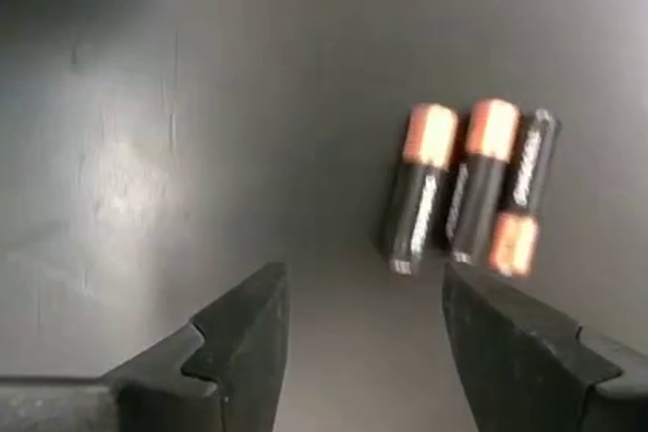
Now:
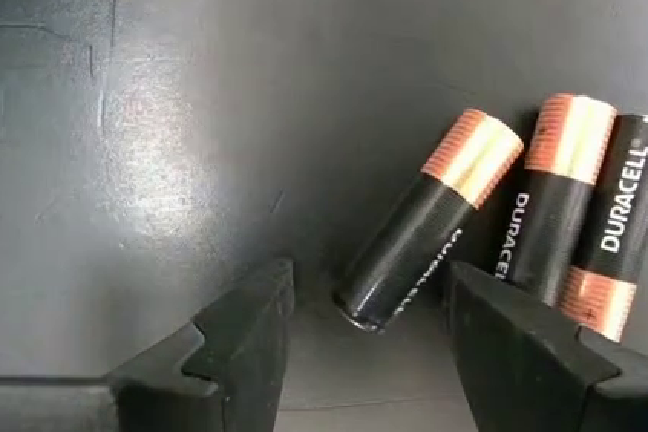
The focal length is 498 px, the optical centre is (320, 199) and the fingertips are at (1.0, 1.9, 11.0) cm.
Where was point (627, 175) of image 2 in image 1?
[528, 155]
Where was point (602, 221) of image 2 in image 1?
[515, 184]
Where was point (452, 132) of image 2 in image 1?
[419, 122]
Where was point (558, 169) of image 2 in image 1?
[485, 151]
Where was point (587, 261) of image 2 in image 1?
[506, 208]
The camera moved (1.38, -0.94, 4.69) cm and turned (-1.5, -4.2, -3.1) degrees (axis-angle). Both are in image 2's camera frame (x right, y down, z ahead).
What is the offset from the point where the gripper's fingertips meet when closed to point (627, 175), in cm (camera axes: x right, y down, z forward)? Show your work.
Same point in image 1: (528, 155)
Lens distortion: small
Without the rotation = (528, 155) rotated by (1.5, 4.2, 3.1) degrees = (575, 153)
Disparity in x = 575 - 627 = -52 px
Pixels from centre = 575 - 320 = 255 px
Depth = (focal length × move right - pixels from centre × move ahead) / disparity = (498 × 1.38 - 255 × 4.69) / (-52) = (687.24 - 1195.95) / (-52) = -508.71 / (-52) = 9.8 cm
Right of the camera = (x - centre x) × depth / focal length = (627 - 320) × 9.8 / 498 = 6.0 cm
Down from the camera = (y - centre y) × depth / focal length = (175 - 199) × 9.8 / 498 = -0.5 cm
From the fingertips = (right, down, depth) - fingertips = (6.0, -0.5, 9.8) - (1.0, 1.9, 11.0) = (5.0, -2.4, -1.2) cm
If I closed now, would that point be between the fingertips? no
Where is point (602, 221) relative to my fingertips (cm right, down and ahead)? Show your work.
Same point in image 1: (515, 184)
Lens distortion: small
Without the rotation = (515, 184) rotated by (1.5, 4.2, 3.1) degrees = (560, 182)
Disparity in x = 560 - 602 = -42 px
Pixels from centre = 560 - 320 = 240 px
Depth = (focal length × move right - pixels from centre × move ahead) / disparity = (498 × 1.38 - 240 × 4.69) / (-42) = (687.24 - 1125.6) / (-42) = -438.36 / (-42) = 10.4 cm
Right of the camera = (x - centre x) × depth / focal length = (602 - 320) × 10.4 / 498 = 5.9 cm
Down from the camera = (y - centre y) × depth / focal length = (221 - 199) × 10.4 / 498 = 0.5 cm
From the fingertips = (right, down, depth) - fingertips = (5.9, 0.5, 10.4) - (1.0, 1.9, 11.0) = (4.9, -1.4, -0.6) cm
If I closed now, would that point be between the fingertips? no
